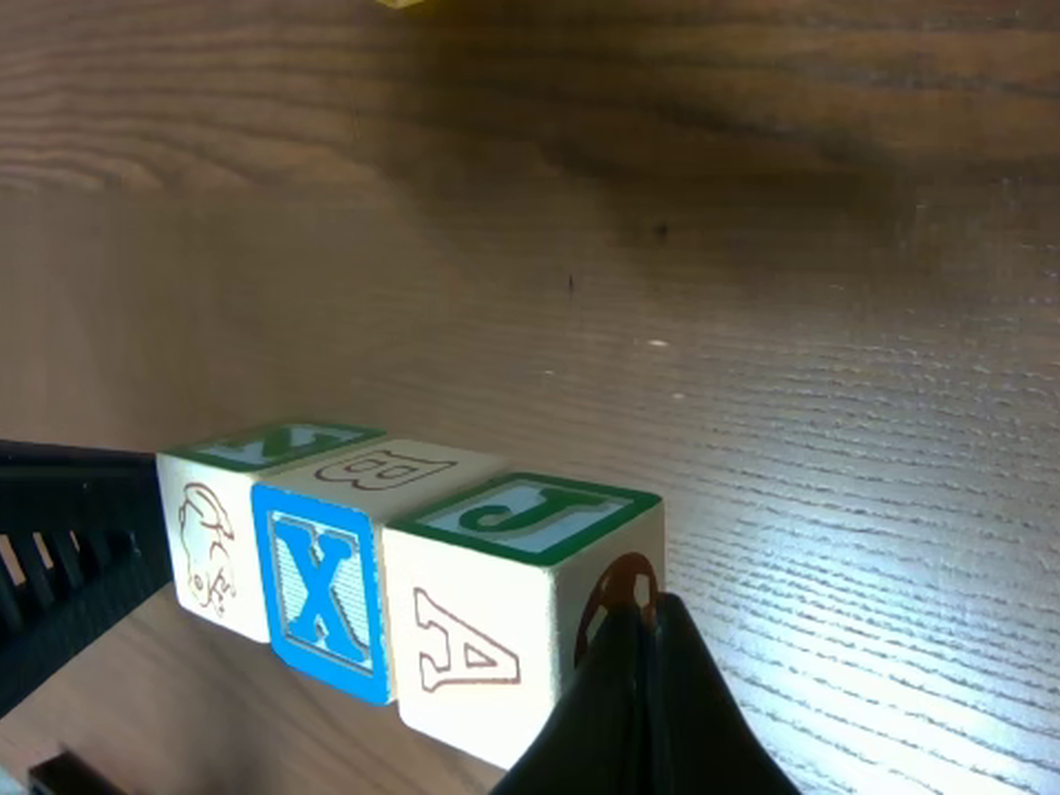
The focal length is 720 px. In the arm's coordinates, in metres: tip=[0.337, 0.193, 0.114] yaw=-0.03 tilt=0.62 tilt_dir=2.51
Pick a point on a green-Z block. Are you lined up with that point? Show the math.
Green-Z block: pixel (528, 517)
Where the gripper would land if it went straight down: (853, 486)
Offset right in the picture ≈ -0.016 m
Offset up in the picture ≈ 0.018 m, after correcting for the viewing angle (in raw pixels, the point is below the landing spot)
Picture right, in the arm's axes = (cos(yaw), sin(yaw)) = (cos(-0.03), sin(-0.03)) = (1.000, -0.030)
Picture up, in the arm's axes = (-sin(yaw), cos(yaw)) = (0.030, 1.000)
Move = offset right · picture right + offset up · picture up = -0.016 · (1.000, -0.030) + 0.018 · (0.030, 1.000) = (-0.015, 0.018) m
Target = tip + move = (0.337, 0.193) + (-0.015, 0.018) = (0.322, 0.211) m
Length of the move = √((-0.015)² + 0.018²) = 0.023 m
Lined up (within 0.02 m)? 0.023 ≥ 0.02, so no
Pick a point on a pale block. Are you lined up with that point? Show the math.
Pale block: pixel (208, 471)
Where the gripper would land if it went straight down: (853, 486)
Offset right in the picture ≈ -0.072 m
Offset up in the picture ≈ 0.020 m
Picture right, in the arm's axes = (cos(yaw), sin(yaw)) = (cos(-0.03), sin(-0.03)) = (1.000, -0.030)
Picture up, in the arm's axes = (-sin(yaw), cos(yaw)) = (0.030, 1.000)
Move = offset right · picture right + offset up · picture up = -0.072 · (1.000, -0.030) + 0.020 · (0.030, 1.000) = (-0.071, 0.022) m
Target = tip + move = (0.337, 0.193) + (-0.071, 0.022) = (0.266, 0.215) m
Length of the move = √((-0.071)² + 0.022²) = 0.074 m
Lined up (within 0.02 m)? 0.074 ≥ 0.02, so no
